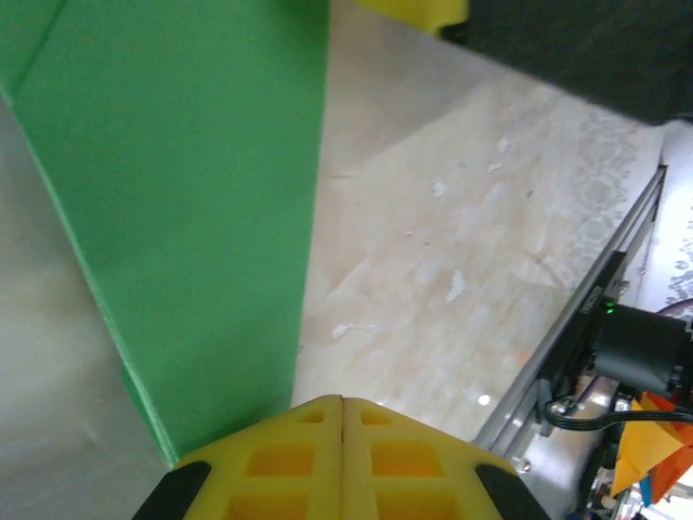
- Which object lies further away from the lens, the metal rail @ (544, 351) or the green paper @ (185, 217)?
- the metal rail
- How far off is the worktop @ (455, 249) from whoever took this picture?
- 15.2 cm
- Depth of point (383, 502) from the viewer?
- 5.8 cm
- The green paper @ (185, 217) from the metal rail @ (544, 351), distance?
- 28.0 cm
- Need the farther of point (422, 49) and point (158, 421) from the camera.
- point (422, 49)
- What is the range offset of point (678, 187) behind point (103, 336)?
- 46.9 cm
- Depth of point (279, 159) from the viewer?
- 8.3 cm
